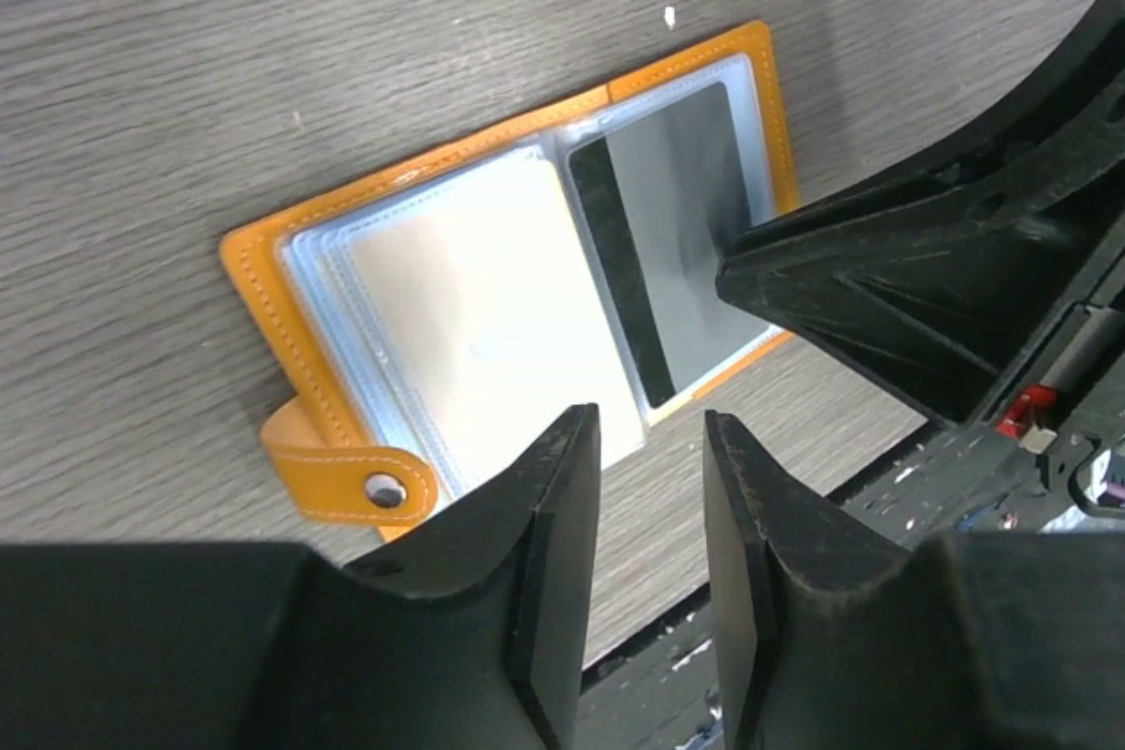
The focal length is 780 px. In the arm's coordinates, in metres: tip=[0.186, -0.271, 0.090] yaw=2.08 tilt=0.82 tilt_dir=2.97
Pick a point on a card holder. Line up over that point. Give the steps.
Card holder: pixel (480, 289)
Where the gripper would land: (506, 346)
Gap right in the image ≈ -0.007 m
Gap up in the image ≈ 0.016 m
Image right, in the arm's axes = (cos(yaw), sin(yaw)) = (cos(2.08), sin(2.08)) = (-0.487, 0.873)
Image up, in the arm's axes = (-sin(yaw), cos(yaw)) = (-0.873, -0.487)
Move = gap right · image right + gap up · image up = -0.007 · (-0.487, 0.873) + 0.016 · (-0.873, -0.487) = (-0.011, -0.014) m
New position = tip + move = (0.186, -0.271) + (-0.011, -0.014) = (0.175, -0.285) m
Length of the move = √((-0.011)² + (-0.014)²) = 0.018 m
Lined up already (within 0.02 m)? 0.018 < 0.02, so yes
